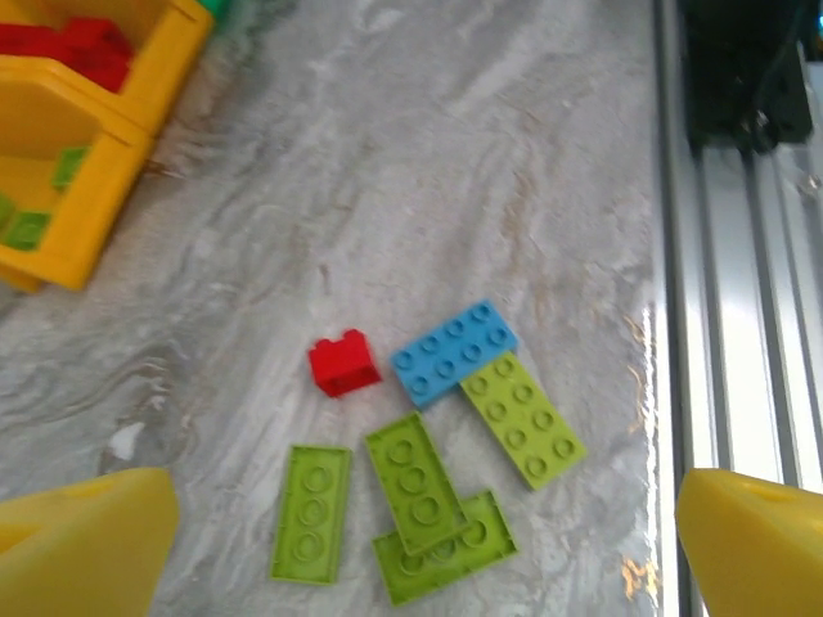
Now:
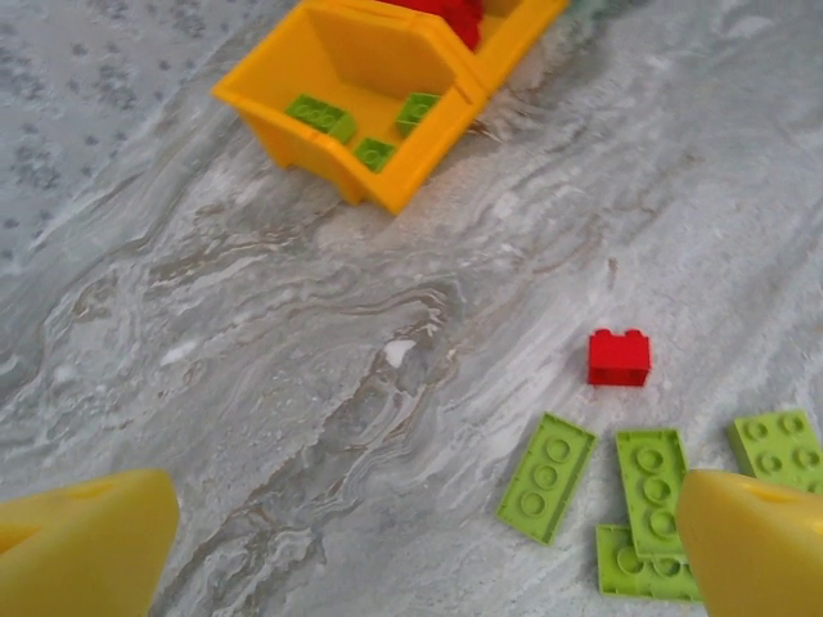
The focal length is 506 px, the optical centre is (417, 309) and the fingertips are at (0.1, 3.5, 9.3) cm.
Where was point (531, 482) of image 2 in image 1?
[299, 525]
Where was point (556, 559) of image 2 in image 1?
[349, 592]
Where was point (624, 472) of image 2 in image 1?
[380, 475]
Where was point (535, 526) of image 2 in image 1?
[316, 568]
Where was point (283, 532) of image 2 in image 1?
out of view
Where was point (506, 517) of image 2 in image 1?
[283, 574]
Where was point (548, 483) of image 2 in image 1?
[317, 518]
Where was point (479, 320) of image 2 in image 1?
[207, 373]
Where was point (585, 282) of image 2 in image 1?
[303, 296]
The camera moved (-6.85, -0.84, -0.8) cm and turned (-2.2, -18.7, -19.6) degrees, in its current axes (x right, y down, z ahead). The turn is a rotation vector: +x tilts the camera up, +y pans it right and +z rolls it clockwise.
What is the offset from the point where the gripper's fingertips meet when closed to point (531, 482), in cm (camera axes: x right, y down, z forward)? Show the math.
Match in image 1: (299, 525)
Lens distortion: small
Without the rotation = (299, 525) rotated by (2.2, 18.7, 19.6) degrees = (405, 472)
Shift in x = 405 - 531 = -126 px
Pixels from centre = 405 - 417 = -12 px
Depth = (focal length × move right - pixels from centre × move ahead) / shift = (506 × (-6.85) - (-12) × (-0.8)) / (-126) = (-3466.1 - 9.6) / (-126) = -3475.7 / (-126) = 27.6 cm
Right of the camera = (x - centre x) × depth / focal length = (531 - 417) × 27.6 / 506 = 6.2 cm
Down from the camera = (y - centre y) × depth / focal length = (482 - 309) × 27.6 / 506 = 9.4 cm
From the fingertips = (right, down, depth) - fingertips = (6.2, 9.4, 27.6) - (0.1, 3.5, 9.3) = (6.1, 5.9, 18.3) cm
Would the fingertips close on that exact spot? no
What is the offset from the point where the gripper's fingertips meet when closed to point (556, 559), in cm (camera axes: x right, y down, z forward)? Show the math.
Match in image 1: (349, 592)
Lens distortion: small
Without the rotation = (349, 592) rotated by (2.2, 18.7, 19.6) degrees = (427, 552)
Shift in x = 427 - 556 = -129 px
Pixels from centre = 427 - 417 = 10 px
Depth = (focal length × move right - pixels from centre × move ahead) / shift = (506 × (-6.85) - 10 × (-0.8)) / (-129) = (-3466.1 - (-8)) / (-129) = -3458.1 / (-129) = 26.8 cm
Right of the camera ≈ 7.4 cm
Down from the camera ≈ 13.4 cm
From the fingertips = (right, down, depth) - fingertips = (7.4, 13.4, 26.8) - (0.1, 3.5, 9.3) = (7.3, 9.9, 17.5) cm
Would the fingertips close on that exact spot? no
